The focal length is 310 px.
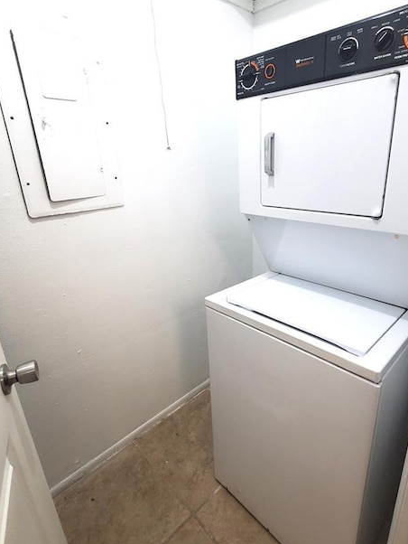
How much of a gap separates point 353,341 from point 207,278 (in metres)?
1.11

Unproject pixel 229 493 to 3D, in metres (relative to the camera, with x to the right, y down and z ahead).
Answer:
(0.13, 1.03, 1.50)

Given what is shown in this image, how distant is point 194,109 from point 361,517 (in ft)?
5.85

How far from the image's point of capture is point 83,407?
1563 mm

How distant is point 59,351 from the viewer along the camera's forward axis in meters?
1.43

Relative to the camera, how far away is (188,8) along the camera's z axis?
145 cm

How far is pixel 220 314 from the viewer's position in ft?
3.77

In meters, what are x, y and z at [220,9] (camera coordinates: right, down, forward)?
(0.09, -1.35, 1.56)

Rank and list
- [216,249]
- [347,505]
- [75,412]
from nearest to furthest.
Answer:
[347,505] → [75,412] → [216,249]

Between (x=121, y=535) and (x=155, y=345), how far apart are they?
80 cm

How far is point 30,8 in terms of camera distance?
108cm

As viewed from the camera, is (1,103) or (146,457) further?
(146,457)

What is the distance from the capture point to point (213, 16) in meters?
1.54

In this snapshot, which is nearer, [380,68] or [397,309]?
[380,68]

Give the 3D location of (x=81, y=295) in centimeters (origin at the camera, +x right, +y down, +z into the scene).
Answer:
(-53, 10, 143)

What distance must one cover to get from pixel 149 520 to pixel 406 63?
1888 millimetres

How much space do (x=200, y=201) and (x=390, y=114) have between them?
1.08 m

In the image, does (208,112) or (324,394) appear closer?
(324,394)

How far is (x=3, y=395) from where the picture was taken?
0.76m

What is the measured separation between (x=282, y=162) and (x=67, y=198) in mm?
837

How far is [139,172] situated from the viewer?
4.80 feet

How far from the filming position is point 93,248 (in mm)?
1410

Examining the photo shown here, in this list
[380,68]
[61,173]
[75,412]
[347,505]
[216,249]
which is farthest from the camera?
[216,249]
